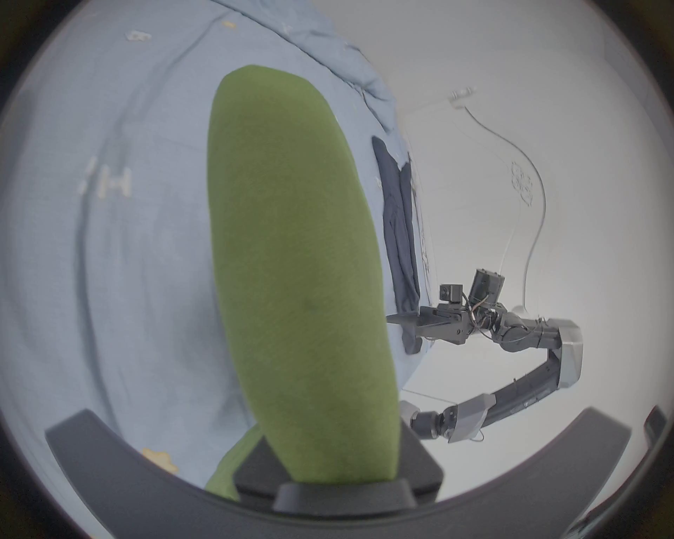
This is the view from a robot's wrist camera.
[request] is the surface at (183, 349) behind the surface at (408, 353) depth-wise
(Y/N)
[reply] N
[request] is the surface at (208, 282) behind the surface at (467, 381) depth-wise
(Y/N)
[reply] N
[request] is the surface at (424, 111) behind the surface at (249, 418) depth-wise
(Y/N)
[reply] Y
[request] Range to the surface at (185, 152)? Round it.
[reply] 5 in
[request] How far off is the surface at (208, 282) from the surface at (249, 418)? Round it.
[reply] 6 in
